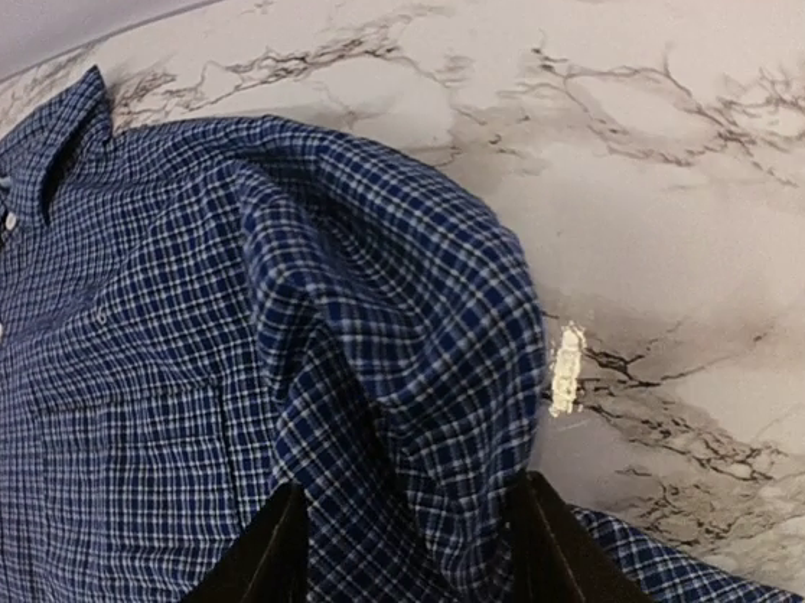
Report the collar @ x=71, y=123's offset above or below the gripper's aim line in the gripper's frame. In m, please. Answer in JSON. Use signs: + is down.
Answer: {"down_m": -0.05}
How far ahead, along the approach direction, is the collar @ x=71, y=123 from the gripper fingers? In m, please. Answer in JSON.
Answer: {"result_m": 0.21}
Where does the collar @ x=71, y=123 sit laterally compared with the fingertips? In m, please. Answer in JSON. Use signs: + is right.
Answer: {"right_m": -0.20}
